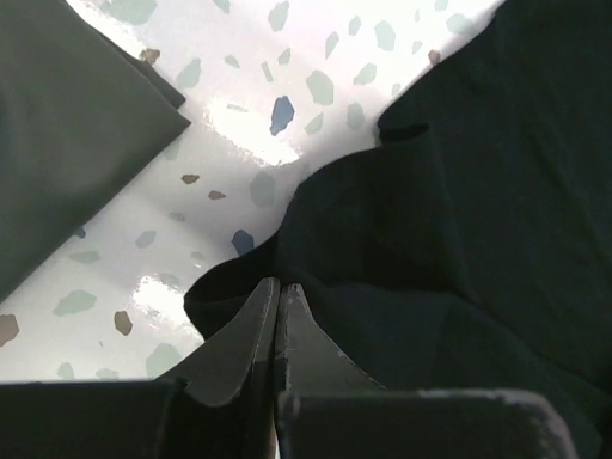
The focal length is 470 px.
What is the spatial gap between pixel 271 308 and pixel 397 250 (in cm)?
15.2

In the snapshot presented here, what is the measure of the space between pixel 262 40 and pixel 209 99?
4.2 centimetres

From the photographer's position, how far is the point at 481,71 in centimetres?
29.0

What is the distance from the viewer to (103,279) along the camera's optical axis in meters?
0.238

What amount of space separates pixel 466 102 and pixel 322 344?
0.801ft

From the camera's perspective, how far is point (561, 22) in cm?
30.4

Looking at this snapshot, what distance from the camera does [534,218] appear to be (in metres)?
0.327

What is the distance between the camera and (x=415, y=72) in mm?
276

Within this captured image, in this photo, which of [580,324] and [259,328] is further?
[580,324]

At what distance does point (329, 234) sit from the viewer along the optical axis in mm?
239

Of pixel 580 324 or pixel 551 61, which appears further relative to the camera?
pixel 580 324

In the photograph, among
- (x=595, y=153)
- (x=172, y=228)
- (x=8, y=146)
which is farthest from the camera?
(x=595, y=153)

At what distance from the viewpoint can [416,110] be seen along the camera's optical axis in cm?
27.9

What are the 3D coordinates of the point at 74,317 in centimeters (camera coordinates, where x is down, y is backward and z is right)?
(4.5, -23.7, -11.8)

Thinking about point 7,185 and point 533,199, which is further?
point 533,199

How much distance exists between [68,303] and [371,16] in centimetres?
22.4

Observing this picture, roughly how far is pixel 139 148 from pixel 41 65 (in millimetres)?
51

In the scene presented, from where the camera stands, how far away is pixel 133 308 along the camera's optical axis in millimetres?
246

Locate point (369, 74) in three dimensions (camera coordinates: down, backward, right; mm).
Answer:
(-90, -266, 37)

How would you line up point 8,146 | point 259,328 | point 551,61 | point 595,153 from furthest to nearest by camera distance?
1. point 595,153
2. point 551,61
3. point 8,146
4. point 259,328

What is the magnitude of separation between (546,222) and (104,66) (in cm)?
30.0

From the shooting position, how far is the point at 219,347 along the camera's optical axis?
0.091 meters

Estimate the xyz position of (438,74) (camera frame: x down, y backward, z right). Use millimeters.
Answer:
(-94, -280, 81)
